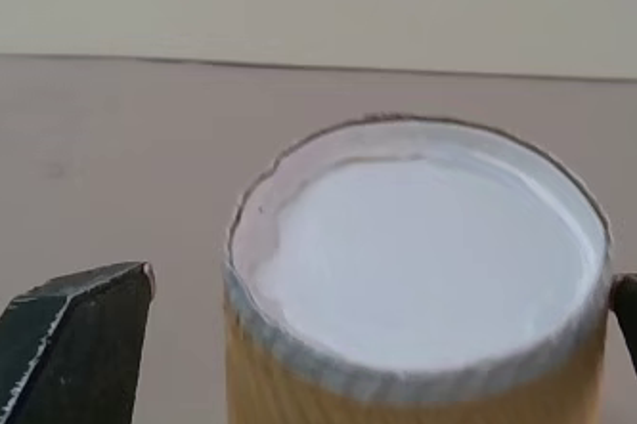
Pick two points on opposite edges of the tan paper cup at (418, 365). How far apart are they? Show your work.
Actual span ~ 4.6 cm
Endpoints: (228, 365), (599, 365)
Apparent span = 599 - 228 = 371 px
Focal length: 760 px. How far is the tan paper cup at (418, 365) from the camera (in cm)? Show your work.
Distance = focal length * actual span / apparent span = 760 * 4.6 / 371 = 9.4 cm
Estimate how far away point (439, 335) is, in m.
0.085
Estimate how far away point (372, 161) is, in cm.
11.0
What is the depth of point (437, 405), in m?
0.081
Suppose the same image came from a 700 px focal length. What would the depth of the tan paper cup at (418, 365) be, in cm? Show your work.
Distance = focal length * actual span / apparent span = 700 * 4.6 / 371 = 8.7 cm
